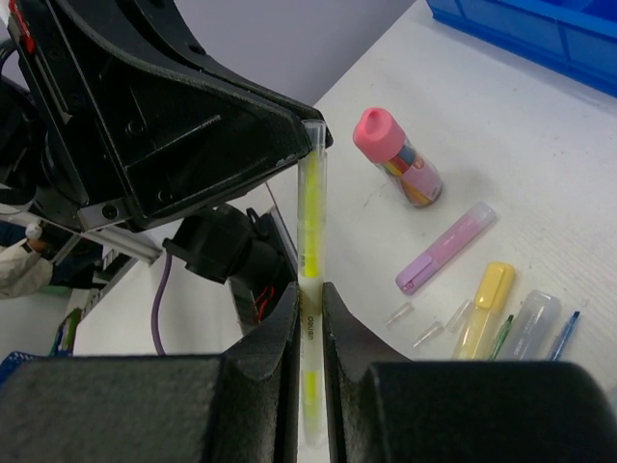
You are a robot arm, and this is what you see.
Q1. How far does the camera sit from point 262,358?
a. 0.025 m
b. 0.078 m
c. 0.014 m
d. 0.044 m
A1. b

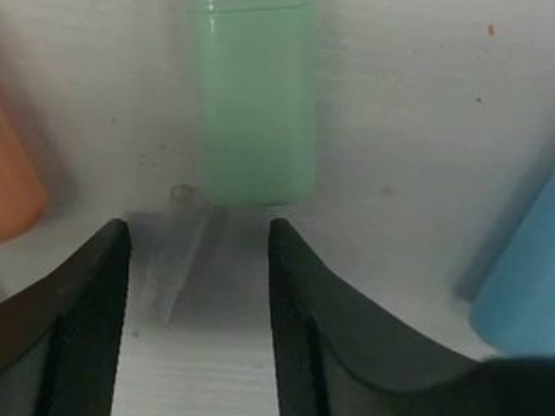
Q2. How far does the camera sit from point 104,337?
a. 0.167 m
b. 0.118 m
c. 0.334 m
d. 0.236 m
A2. b

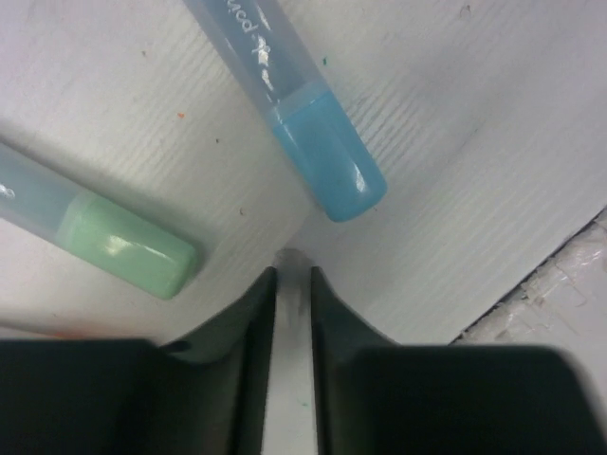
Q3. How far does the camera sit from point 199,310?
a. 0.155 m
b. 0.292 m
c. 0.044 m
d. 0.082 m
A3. a

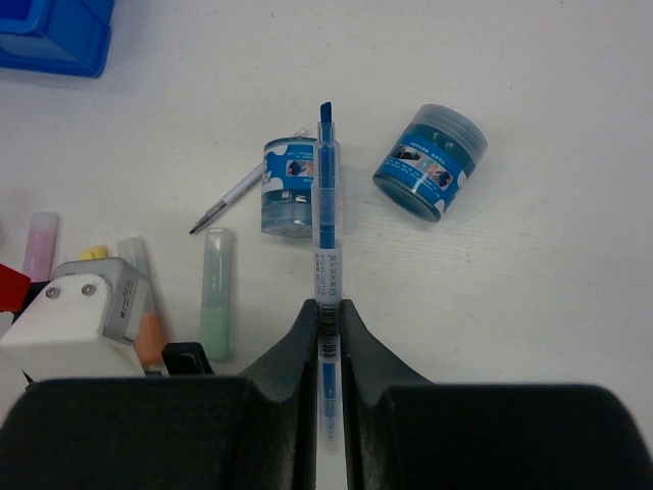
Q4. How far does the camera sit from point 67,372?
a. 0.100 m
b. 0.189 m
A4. b

